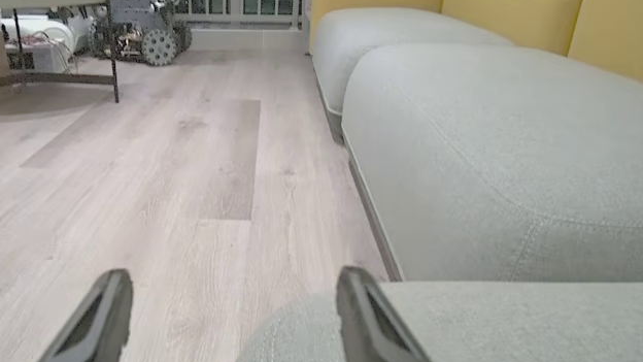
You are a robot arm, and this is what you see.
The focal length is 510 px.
> Quick one: point [542, 203] nearer the lens than point [330, 159]? (yes/no)
yes
> Which of point [254, 147] or point [101, 200] is the shorter distance from the camera? Reply in plain English.
Of point [254, 147] and point [101, 200], the shallower in depth is point [101, 200].
> Identify the one closer to the camera: point [409, 19] or point [174, 11]. Reply in plain English.
Between point [409, 19] and point [174, 11], the lens is nearest to point [409, 19].
